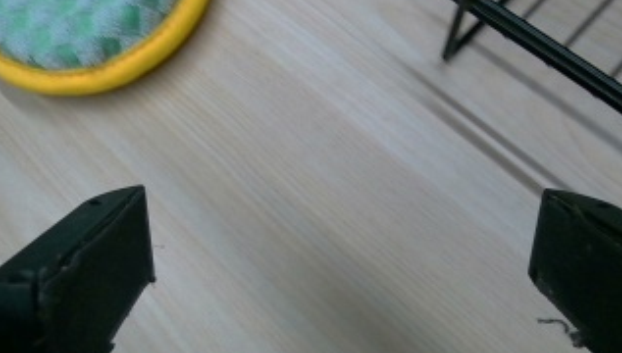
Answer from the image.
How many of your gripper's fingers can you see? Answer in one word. Two
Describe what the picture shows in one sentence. A pale wood-grain surface is seen between dark gripper fingers, with part of a green, textured fabric item with a yellow rim at the top left and part of a black wire rack or basket at the top right.
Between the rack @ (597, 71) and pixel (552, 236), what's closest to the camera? Pixel (552, 236)
